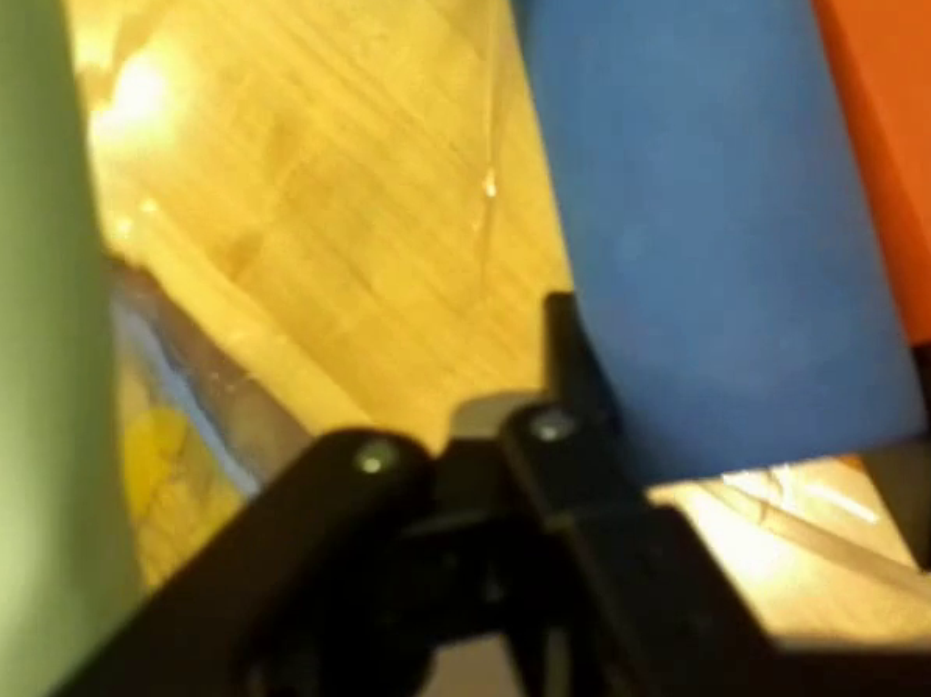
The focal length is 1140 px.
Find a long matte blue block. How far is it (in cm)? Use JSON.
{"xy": [715, 214], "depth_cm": 12.9}
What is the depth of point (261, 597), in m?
0.095
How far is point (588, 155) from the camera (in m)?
0.137
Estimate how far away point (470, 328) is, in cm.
34.8
